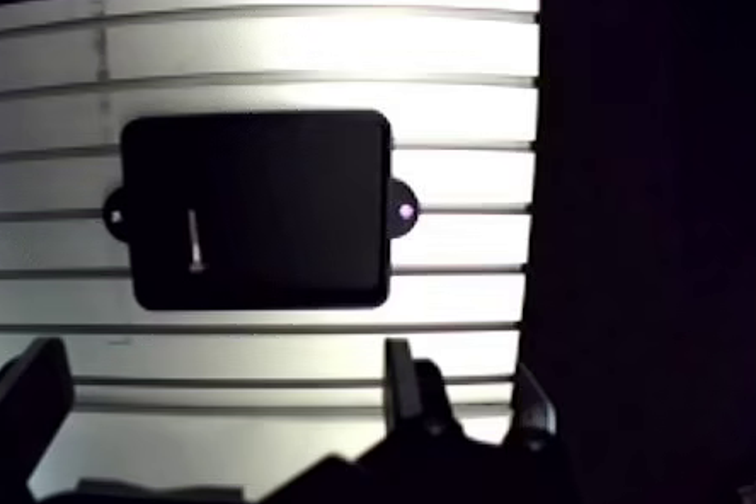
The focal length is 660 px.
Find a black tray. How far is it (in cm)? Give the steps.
Position in the image: (285, 196)
Opposite edges: (258, 113), (260, 309)
Size in pixels = √((260 - 258)² + (309 - 113)²) = 196 px
True size ≈ 15.0 cm
Depth = focal length · true size / size in pixels = 660 · 15.0 / 196 = 50.5 cm
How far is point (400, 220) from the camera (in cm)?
48.9
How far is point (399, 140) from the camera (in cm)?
48.1
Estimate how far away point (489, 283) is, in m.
0.519
